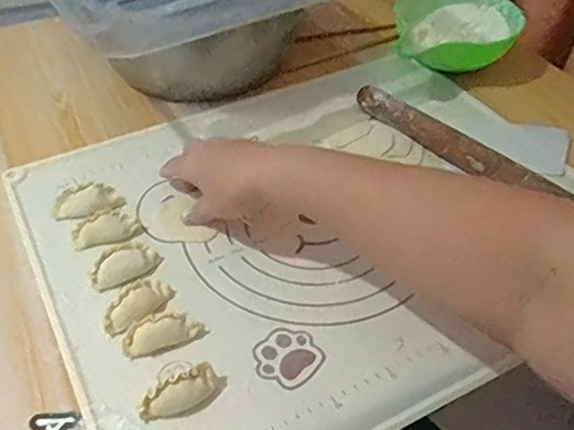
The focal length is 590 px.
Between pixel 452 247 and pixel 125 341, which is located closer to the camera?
pixel 452 247

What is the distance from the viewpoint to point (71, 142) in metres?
0.62

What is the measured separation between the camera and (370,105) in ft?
2.09

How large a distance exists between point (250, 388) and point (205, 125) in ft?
1.06

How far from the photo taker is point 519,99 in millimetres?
677

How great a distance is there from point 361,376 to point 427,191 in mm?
146

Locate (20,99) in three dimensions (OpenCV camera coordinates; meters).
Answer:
(-0.308, -0.133, 0.671)

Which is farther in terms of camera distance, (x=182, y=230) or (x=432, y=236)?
(x=182, y=230)

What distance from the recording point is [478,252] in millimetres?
340

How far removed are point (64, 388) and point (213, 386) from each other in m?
0.11

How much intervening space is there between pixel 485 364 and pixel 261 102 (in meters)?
0.37

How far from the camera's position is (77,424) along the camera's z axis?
15.32 inches

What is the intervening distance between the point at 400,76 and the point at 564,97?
181 millimetres

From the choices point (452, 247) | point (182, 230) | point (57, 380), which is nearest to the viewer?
point (452, 247)

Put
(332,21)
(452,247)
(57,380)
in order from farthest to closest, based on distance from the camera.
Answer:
(332,21) → (57,380) → (452,247)

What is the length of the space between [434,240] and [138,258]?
0.25 metres

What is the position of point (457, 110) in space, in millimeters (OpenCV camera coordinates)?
(198, -121, 701)

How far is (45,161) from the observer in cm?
58.1

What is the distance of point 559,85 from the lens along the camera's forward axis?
0.69 metres

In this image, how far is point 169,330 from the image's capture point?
0.43m

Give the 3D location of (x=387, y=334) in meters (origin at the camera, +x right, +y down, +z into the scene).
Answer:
(0.077, 0.092, 0.452)

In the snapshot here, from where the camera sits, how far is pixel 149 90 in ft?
2.22

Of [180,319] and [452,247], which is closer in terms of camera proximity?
[452,247]
